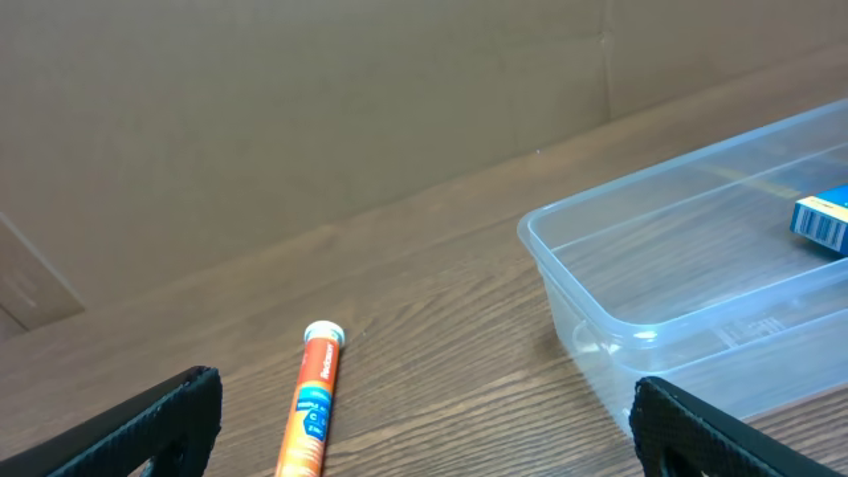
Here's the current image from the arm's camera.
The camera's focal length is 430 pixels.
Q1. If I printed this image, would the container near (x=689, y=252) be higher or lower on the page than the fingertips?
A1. Higher.

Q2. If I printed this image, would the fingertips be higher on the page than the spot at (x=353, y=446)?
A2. Yes.

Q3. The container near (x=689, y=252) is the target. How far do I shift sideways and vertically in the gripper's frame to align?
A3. 22.1 cm right, then 9.4 cm down.

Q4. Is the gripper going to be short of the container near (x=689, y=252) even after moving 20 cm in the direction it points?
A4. Yes.

